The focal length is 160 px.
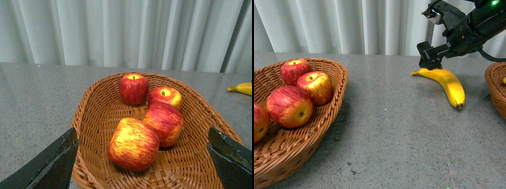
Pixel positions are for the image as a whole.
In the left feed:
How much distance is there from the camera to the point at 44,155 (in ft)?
0.236

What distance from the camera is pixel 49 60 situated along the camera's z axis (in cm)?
67.8

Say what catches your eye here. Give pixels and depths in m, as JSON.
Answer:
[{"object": "wicker basket", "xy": [92, 114], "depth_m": 0.301}]

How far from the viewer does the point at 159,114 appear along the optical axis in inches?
9.51

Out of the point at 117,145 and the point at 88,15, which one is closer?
the point at 117,145

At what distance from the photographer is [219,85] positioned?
529 mm

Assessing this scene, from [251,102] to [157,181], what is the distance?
15.52 inches

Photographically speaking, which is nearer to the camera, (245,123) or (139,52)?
(245,123)

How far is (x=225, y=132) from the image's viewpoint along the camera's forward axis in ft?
0.749

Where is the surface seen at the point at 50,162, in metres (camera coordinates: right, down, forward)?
(-0.033, 0.029, 0.068)

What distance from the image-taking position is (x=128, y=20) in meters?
0.600

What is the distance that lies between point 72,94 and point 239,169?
42.6 cm

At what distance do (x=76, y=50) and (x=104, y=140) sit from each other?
1.531ft

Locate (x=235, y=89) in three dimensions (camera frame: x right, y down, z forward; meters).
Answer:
(0.337, -0.021, 0.478)

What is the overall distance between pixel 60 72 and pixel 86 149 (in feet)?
1.457

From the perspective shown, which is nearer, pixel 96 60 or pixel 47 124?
pixel 47 124

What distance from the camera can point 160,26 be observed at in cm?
60.0

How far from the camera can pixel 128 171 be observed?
0.227 metres
